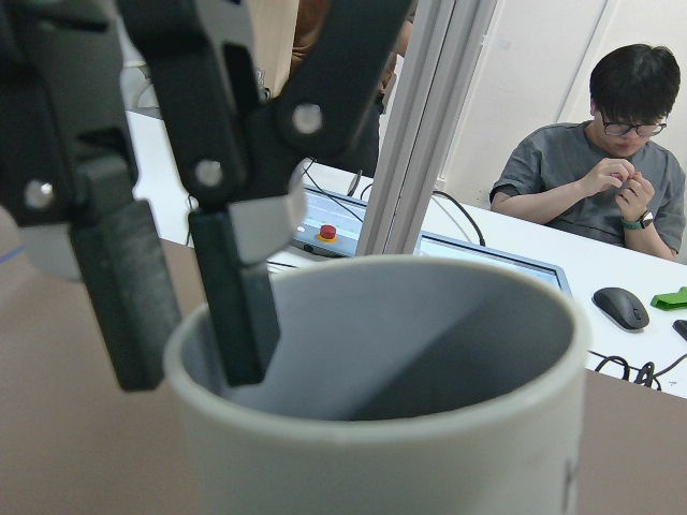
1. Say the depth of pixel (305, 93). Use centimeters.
It's about 9.3cm away.
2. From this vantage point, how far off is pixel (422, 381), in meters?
That's 0.143m.
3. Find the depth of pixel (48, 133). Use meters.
Looks like 0.086m.
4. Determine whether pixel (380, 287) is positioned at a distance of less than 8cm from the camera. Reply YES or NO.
NO
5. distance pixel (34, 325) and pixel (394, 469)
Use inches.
~19.7in
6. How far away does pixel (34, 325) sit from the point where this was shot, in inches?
Around 18.6in.
